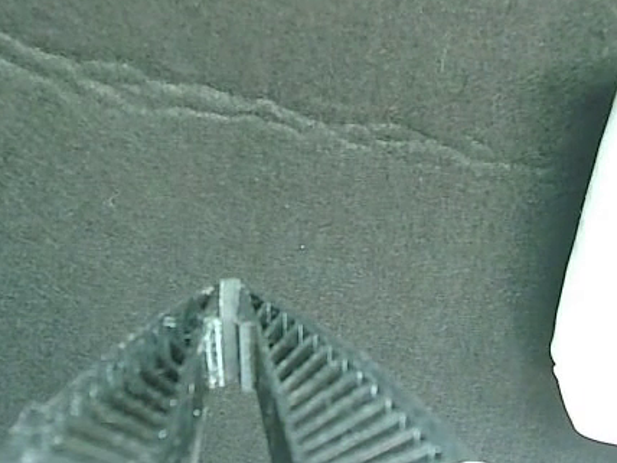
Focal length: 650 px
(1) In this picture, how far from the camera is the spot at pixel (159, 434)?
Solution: 0.090 m.
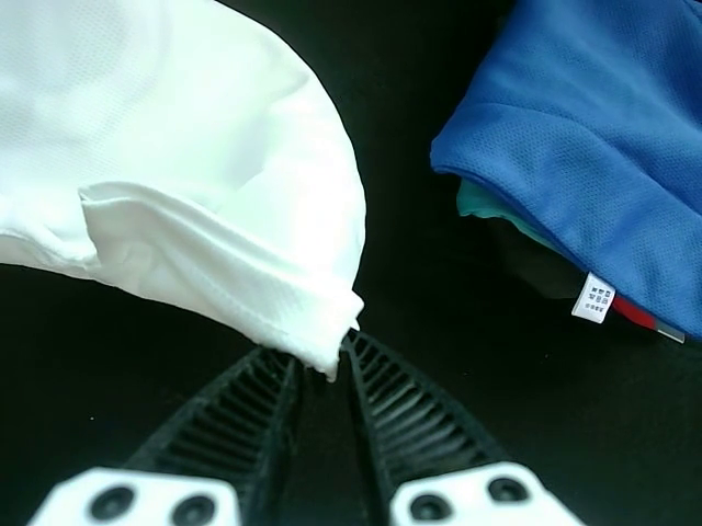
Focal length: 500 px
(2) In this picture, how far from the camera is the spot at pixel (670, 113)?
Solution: 0.206 m.
